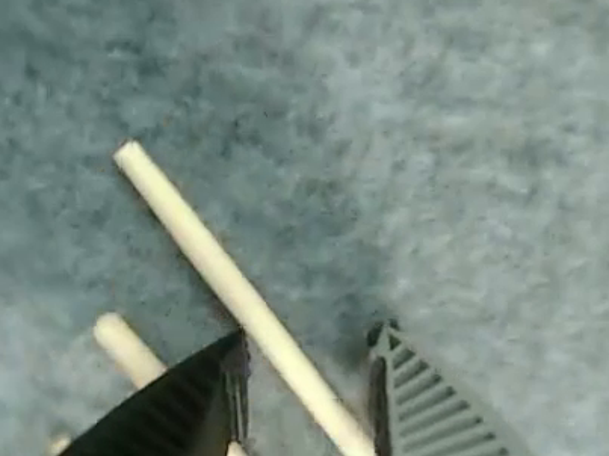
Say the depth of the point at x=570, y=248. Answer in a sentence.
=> The distance from the camera to the point at x=570, y=248 is 11.7 centimeters.
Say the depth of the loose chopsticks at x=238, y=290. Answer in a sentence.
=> The distance from the camera to the loose chopsticks at x=238, y=290 is 11.4 centimeters.
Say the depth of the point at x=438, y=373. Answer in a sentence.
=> The distance from the camera to the point at x=438, y=373 is 10.8 centimeters.
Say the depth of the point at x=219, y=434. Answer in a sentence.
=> The distance from the camera to the point at x=219, y=434 is 11.3 centimeters.
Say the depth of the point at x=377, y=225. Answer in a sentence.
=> The distance from the camera to the point at x=377, y=225 is 11.4 centimeters.
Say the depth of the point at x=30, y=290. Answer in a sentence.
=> The distance from the camera to the point at x=30, y=290 is 11.4 centimeters.
